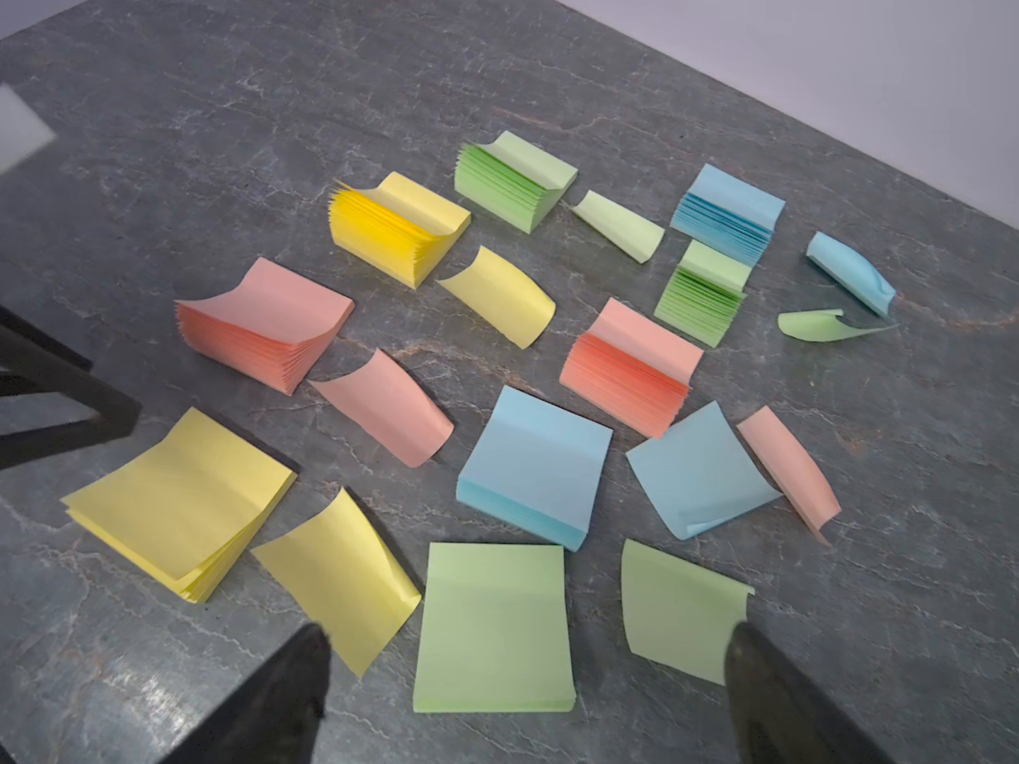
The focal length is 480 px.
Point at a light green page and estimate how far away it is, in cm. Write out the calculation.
Location: (493, 663)
Edges: (422, 627), (567, 627)
Apparent size = 567 − 422 = 145 px
Actual size ≈ 7.7 cm
Depth = focal length × actual size ÷ apparent size = 480 × 7.7 ÷ 145 = 25.5 cm
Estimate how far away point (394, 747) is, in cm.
23.9
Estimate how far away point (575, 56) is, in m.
0.51
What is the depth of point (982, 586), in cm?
30.2
